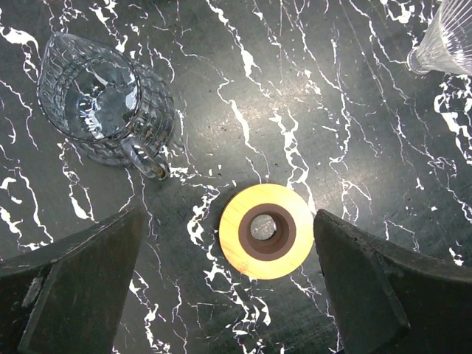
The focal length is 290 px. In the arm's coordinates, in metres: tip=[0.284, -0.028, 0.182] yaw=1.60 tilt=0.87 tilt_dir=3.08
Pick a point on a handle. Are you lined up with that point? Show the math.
Handle: pixel (153, 167)
Going straight down, the gripper lands at: (213, 194)
Error right in the picture ≈ -0.052 m
Error up in the picture ≈ 0.027 m
Picture right, in the arm's axes = (cos(yaw), sin(yaw)) = (cos(1.60), sin(1.60)) = (-0.029, 1.000)
Picture up, in the arm's axes = (-sin(yaw), cos(yaw)) = (-1.000, -0.029)
Move = error right × picture right + error up × picture up = -0.052 × (-0.029, 1.000) + 0.027 × (-1.000, -0.029) = (-0.025, -0.053) m
Target = tip + move = (0.284, -0.028) + (-0.025, -0.053) = (0.259, -0.081) m
Distance to move = √((-0.025)² + (-0.053)²) = 0.059 m
Lined up (within 0.02 m)? 0.059 ≥ 0.02, so no
